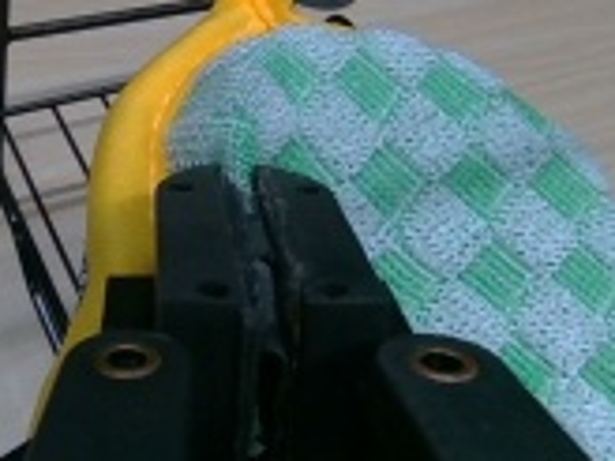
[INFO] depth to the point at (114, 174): 127mm.
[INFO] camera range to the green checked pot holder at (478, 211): 147mm.
